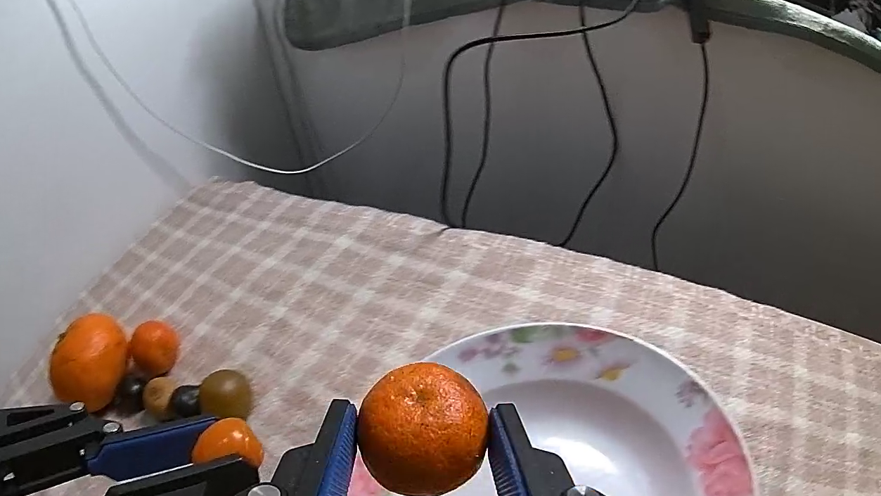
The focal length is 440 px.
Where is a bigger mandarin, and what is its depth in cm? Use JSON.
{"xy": [424, 428], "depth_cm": 10.9}
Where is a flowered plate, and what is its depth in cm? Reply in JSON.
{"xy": [721, 459], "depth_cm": 14.6}
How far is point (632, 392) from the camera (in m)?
0.186
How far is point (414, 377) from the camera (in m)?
0.121
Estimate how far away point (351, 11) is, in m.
0.388
